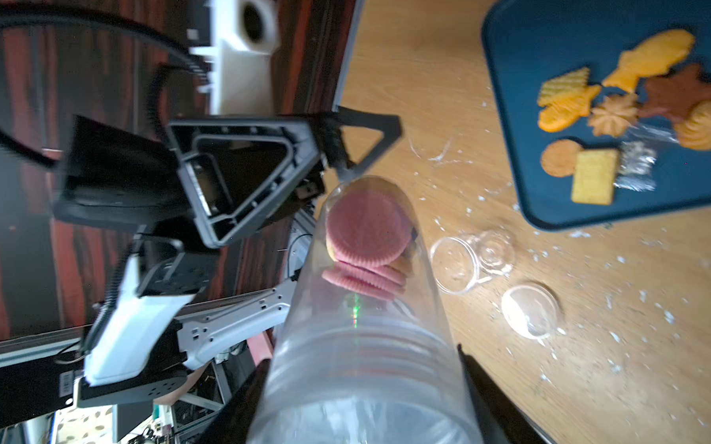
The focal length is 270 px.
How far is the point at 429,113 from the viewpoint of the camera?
460 mm

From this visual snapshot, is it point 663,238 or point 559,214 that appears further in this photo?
point 559,214

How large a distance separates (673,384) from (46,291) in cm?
96.0

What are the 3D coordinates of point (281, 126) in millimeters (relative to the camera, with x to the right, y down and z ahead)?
(-37, -45, 135)

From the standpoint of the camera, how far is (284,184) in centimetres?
14.0

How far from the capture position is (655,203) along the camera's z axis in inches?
10.33

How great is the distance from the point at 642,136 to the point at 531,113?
0.11m

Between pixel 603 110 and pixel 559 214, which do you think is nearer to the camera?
pixel 603 110

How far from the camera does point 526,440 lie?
0.204ft

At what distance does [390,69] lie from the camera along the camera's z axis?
1.723 feet

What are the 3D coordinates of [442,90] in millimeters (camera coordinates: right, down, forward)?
(147, -206, 441)

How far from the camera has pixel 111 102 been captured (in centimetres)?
47.7

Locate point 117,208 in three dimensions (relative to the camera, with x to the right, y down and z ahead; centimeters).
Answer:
(-16.3, -0.9, 18.5)

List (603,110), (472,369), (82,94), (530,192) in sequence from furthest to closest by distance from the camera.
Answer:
(82,94), (530,192), (603,110), (472,369)

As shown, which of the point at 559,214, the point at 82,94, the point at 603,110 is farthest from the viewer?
the point at 82,94

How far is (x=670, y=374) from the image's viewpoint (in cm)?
25.8

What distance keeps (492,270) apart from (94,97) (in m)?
0.70

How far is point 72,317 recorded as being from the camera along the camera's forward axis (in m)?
0.57

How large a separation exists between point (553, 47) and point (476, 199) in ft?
0.65

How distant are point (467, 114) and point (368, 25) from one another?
0.32m

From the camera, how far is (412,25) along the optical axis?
0.48 m

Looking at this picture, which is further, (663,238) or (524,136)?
(524,136)

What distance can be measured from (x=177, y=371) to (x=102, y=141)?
360 mm
